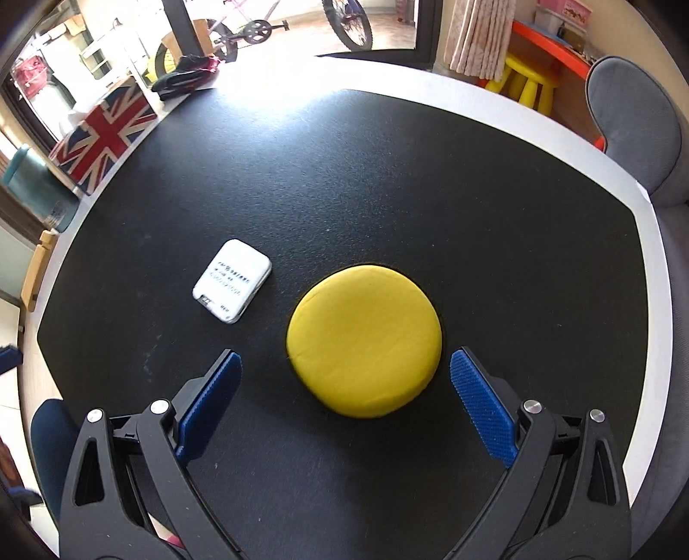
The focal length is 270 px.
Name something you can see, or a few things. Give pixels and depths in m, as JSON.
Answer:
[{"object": "round yellow case", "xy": [364, 340], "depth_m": 0.114}, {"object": "black table mat", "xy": [474, 207], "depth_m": 0.169}, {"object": "small white packet", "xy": [233, 287], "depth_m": 0.150}]

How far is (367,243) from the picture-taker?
0.536 feet

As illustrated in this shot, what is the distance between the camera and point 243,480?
0.114 metres

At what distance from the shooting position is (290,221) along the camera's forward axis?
17.4 cm

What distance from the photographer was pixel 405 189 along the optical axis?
0.581 feet

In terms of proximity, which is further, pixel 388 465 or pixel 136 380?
pixel 136 380

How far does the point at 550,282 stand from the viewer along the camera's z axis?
0.143 metres

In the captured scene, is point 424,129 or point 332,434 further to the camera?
point 424,129

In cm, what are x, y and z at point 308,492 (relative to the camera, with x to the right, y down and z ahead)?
(-2.0, 11.8, 11.1)

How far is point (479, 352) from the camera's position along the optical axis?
13.3cm

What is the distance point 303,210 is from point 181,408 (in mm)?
144

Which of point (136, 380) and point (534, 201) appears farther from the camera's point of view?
point (534, 201)

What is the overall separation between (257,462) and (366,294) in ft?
0.375

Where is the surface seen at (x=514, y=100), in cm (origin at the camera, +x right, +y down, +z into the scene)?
(78.7, -82.8, 82.3)

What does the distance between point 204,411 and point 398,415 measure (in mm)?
96

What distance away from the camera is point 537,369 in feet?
0.408

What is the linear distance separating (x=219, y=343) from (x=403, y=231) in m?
0.135

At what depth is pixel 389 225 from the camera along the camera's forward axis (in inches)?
6.59
